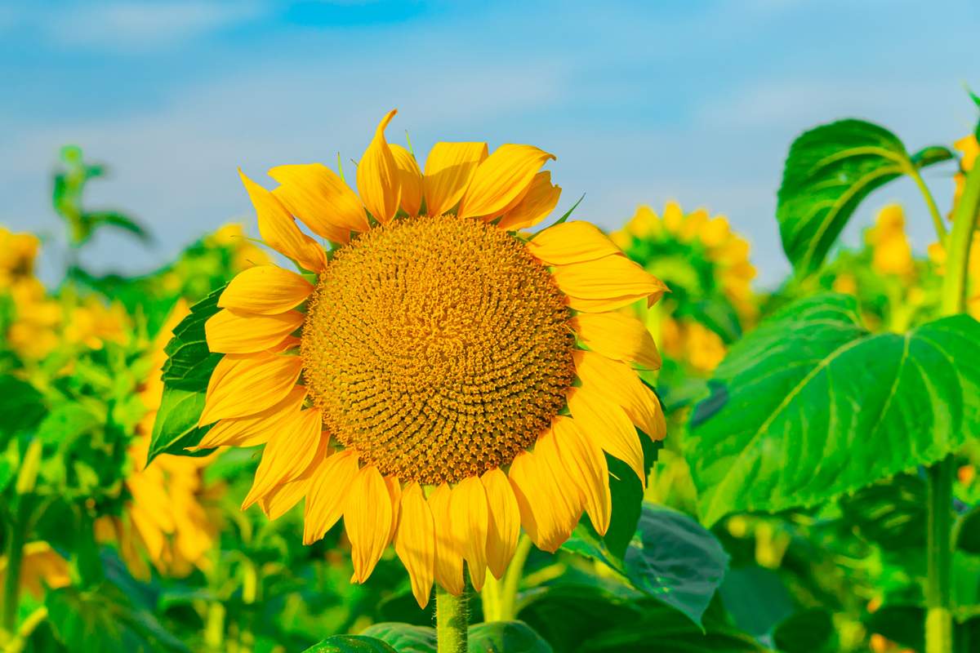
> Measure the width of the yellow petal located at (416, 543) from the image. Report lengths in cm.
About 1.7 cm.
> the flower center spiral located at (436, 348), width
Report lengths in cm.
About 12.0 cm.
> The sunflower located at (431, 362) — how wide is it in reality? Report lengths in cm.
About 22.1 cm.
> Find the depth of the sunflower located at (431, 362). Report lengths in cm.
About 70.4 cm.
> Which lies at a shorter distance from the camera: the large green leaf located at (837, 182) or the yellow petal located at (416, 543)?
The yellow petal.
